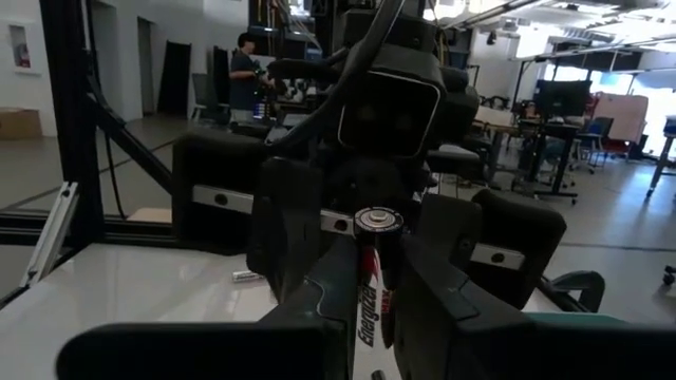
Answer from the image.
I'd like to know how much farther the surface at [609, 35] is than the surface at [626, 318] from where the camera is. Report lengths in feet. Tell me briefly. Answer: Approximately 10.0 ft.
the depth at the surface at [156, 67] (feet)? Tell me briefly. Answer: Close to 18.2 ft.
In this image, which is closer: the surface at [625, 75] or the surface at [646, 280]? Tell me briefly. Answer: The surface at [646, 280] is closer.
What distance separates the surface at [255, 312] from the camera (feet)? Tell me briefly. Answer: The depth is 1.4 ft.
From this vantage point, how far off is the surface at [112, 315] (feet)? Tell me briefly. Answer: Around 1.3 ft.
